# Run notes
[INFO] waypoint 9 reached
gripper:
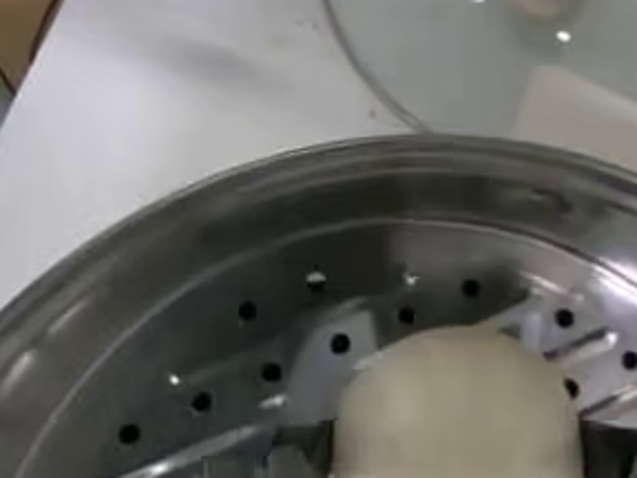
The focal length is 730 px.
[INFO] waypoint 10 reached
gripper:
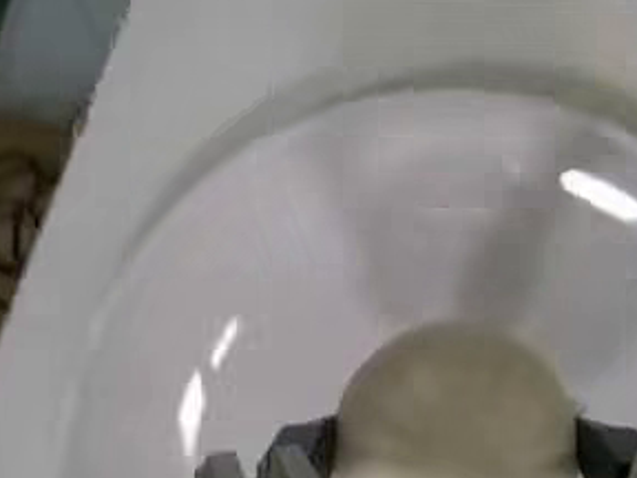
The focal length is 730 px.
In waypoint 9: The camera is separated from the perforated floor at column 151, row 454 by 24.4 centimeters.
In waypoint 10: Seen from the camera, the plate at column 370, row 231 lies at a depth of 30.7 centimeters.
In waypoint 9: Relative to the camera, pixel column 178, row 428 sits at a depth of 24.7 centimeters.
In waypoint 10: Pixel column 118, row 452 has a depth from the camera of 31.4 centimeters.
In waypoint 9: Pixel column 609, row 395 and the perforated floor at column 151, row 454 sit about 15.4 centimeters from each other.
